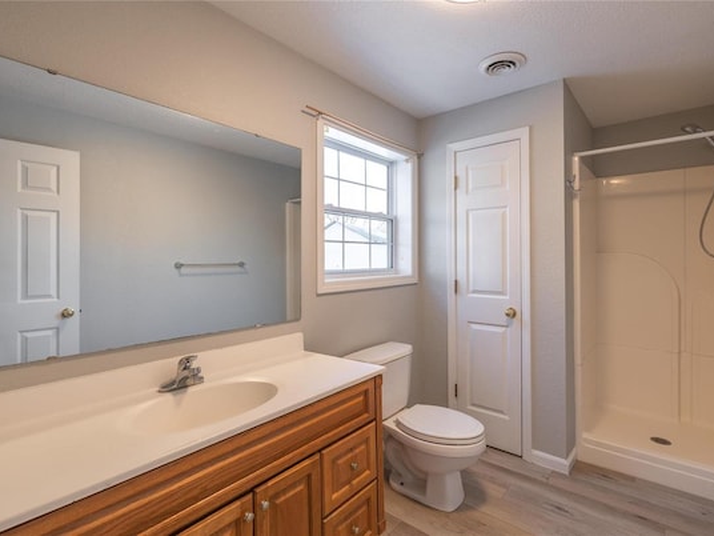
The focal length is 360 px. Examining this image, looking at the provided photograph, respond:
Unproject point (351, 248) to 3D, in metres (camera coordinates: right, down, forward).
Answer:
(-0.03, -0.13, 2.32)

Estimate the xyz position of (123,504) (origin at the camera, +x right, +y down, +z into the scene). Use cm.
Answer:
(-51, 52, 83)

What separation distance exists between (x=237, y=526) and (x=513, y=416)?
181 cm

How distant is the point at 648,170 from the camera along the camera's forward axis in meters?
2.47

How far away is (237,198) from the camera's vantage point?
160 centimetres

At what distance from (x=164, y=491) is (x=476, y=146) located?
2349 millimetres

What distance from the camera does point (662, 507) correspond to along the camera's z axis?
1.70 metres

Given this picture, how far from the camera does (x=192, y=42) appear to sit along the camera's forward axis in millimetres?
1443

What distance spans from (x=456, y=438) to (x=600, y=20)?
1981mm

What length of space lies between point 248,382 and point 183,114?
3.46 feet

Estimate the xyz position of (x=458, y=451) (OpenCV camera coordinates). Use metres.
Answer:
(0.48, 0.86, 1.65)

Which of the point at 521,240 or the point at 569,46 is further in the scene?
the point at 521,240

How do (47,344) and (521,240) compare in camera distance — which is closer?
(47,344)

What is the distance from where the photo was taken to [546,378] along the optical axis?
2077 mm

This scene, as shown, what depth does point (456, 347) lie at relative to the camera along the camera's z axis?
246 centimetres

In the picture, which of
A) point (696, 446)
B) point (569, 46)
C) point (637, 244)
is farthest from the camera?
point (637, 244)

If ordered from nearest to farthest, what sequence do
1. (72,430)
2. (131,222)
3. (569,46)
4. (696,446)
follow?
(72,430), (131,222), (569,46), (696,446)

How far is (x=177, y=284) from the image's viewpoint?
1403 mm

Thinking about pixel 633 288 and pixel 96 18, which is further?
pixel 633 288

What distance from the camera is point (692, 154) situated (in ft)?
7.55

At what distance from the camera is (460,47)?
1720mm

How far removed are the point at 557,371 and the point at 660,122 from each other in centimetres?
196

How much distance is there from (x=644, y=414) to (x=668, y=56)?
2.36m
